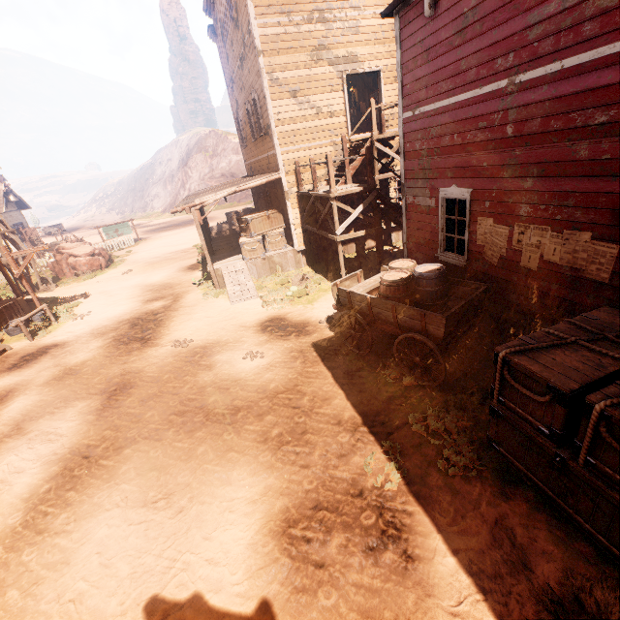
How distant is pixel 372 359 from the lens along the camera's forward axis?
24.0 ft

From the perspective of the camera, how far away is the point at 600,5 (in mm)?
3801

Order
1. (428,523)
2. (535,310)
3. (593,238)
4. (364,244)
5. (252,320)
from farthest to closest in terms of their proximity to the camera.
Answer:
(364,244)
(252,320)
(535,310)
(593,238)
(428,523)

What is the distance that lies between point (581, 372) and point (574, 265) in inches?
89.1

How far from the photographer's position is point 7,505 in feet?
17.7

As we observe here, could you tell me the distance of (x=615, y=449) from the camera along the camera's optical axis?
3115mm

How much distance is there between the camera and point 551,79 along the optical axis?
177 inches

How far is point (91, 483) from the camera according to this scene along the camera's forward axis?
5488mm

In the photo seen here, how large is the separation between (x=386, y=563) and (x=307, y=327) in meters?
6.17

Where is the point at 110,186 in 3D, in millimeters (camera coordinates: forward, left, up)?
(75750, 48646, 30182)

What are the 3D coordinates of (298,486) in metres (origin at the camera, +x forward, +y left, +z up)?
(4.77, 0.17, -2.72)

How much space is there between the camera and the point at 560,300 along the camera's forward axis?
531cm

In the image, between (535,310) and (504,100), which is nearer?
(504,100)

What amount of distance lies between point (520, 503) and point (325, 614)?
2775mm

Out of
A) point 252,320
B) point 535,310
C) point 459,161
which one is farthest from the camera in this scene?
point 252,320

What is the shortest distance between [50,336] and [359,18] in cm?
1697

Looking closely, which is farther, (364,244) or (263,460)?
(364,244)

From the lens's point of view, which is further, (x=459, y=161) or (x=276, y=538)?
(x=459, y=161)

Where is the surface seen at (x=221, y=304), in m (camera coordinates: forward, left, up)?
(12.14, 3.47, 0.21)

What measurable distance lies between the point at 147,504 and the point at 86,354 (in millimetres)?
7300

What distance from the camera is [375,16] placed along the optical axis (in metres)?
11.8

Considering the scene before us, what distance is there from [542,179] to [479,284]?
2.05m

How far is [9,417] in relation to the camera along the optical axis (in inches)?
306
